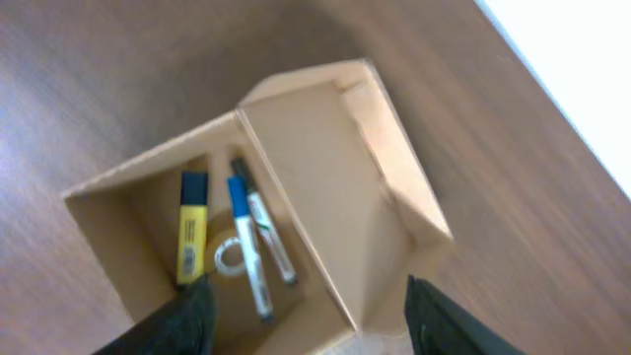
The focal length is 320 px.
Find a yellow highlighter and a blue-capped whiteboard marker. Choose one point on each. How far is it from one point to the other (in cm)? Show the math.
Yellow highlighter: at (193, 197), depth ≈ 30.4 cm
Blue-capped whiteboard marker: at (244, 223), depth ≈ 30.8 cm
Gap across the image ≈ 5.3 cm
Depth gap = 30.8 − 30.4 = 0.4 cm
Straight-line distance = √(gap across the image² + depth gap²) = √(5.3² + 0.4²) = 5.3 cm
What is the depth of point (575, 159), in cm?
38.6
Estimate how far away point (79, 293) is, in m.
0.303
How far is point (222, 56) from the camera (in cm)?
32.2
